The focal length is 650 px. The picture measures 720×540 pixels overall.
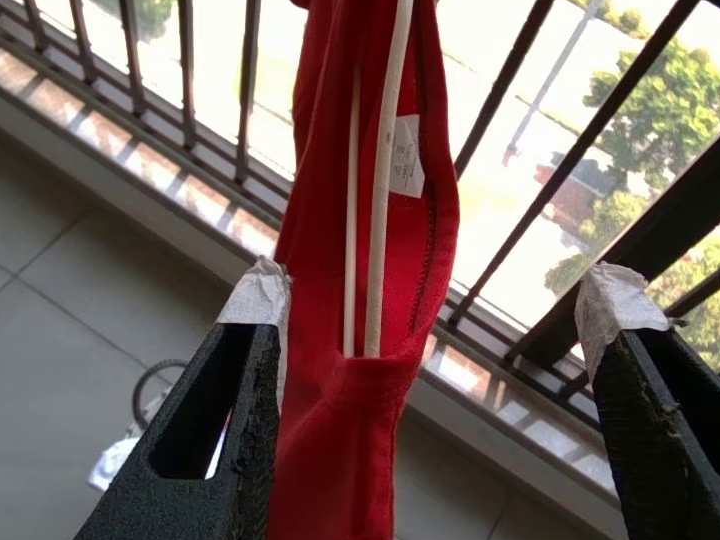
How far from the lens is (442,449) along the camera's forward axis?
1424 mm

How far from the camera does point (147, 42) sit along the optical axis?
1245 millimetres

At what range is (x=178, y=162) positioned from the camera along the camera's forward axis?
132.6cm

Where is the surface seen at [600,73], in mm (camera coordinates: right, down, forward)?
(293, -238, 787)

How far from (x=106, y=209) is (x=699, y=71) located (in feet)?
4.166

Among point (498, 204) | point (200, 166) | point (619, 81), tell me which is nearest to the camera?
point (619, 81)

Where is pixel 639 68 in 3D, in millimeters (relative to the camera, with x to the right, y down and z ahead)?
(324, -233, 748)

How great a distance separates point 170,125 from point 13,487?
0.767m

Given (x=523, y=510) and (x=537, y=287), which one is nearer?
(x=537, y=287)

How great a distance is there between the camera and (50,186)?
155.5 cm

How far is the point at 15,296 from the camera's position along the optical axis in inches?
55.70

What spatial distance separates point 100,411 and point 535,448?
0.867 metres

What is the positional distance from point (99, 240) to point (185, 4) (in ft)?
2.075

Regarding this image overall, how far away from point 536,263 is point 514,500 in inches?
23.71

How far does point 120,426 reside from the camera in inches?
50.98

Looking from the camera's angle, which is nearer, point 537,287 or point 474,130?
point 474,130

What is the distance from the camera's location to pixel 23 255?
1.465 m

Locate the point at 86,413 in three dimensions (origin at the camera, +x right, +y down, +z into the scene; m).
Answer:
(-0.551, 0.291, 1.309)

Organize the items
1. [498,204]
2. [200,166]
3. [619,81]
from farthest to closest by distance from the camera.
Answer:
[200,166] → [498,204] → [619,81]

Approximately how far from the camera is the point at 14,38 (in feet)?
4.539

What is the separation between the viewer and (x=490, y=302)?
1.231 m

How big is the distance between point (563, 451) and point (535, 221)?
467mm

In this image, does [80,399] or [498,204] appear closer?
[498,204]
